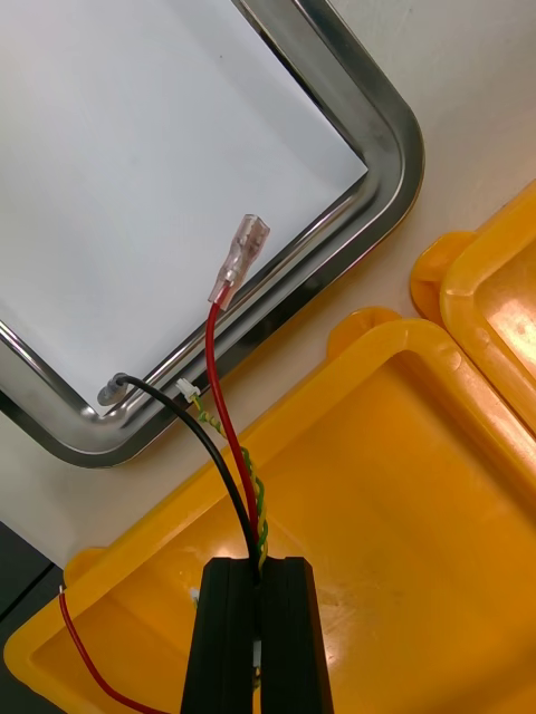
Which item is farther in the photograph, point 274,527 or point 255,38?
point 274,527

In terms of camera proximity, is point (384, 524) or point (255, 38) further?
point (384, 524)

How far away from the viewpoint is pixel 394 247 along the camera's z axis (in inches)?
9.72

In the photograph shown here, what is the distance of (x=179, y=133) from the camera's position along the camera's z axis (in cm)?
22.8

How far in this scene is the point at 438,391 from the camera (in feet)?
0.69

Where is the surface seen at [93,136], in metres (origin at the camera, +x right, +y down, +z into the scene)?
(-0.086, -0.115, 0.229)

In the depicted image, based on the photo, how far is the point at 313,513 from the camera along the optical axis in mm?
293

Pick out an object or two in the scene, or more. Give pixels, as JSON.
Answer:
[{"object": "black cable", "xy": [189, 417]}, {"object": "red cable", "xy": [217, 385]}]

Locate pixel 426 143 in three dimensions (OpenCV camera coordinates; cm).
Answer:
(8.9, -11.3, 23.1)

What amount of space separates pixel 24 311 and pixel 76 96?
4.76 inches

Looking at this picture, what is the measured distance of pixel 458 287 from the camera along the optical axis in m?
0.18

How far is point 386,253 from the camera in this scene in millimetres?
248

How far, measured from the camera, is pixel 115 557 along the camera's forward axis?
0.753 ft

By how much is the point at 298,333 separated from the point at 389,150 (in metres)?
0.11

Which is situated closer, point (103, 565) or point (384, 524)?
point (103, 565)

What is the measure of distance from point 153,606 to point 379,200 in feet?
1.01

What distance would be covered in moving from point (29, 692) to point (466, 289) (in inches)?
16.79

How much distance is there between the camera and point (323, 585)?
31.0 cm
